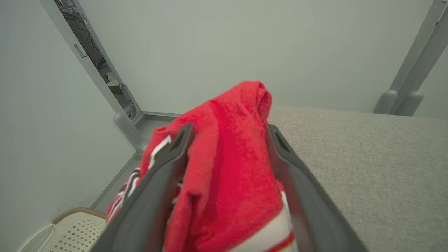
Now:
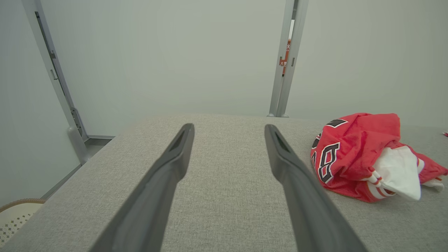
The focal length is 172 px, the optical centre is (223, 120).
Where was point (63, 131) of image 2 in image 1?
[110, 120]
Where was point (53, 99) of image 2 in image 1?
[88, 85]
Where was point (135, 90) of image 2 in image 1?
[186, 59]
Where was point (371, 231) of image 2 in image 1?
out of view
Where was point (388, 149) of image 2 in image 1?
out of view
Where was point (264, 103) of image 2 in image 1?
[385, 74]
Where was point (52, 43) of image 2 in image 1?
[81, 5]
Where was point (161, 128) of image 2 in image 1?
hidden
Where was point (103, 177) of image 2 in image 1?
out of view
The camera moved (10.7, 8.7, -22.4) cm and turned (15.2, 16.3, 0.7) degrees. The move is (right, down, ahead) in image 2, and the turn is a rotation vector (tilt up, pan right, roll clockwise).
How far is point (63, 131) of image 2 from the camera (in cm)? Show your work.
Same point in image 1: (110, 120)
Lens distortion: too large to triangulate
Depth ≈ 61.5 cm
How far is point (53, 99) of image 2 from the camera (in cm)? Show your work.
Same point in image 1: (88, 85)
Lens distortion: too large to triangulate
Depth ≈ 56.6 cm
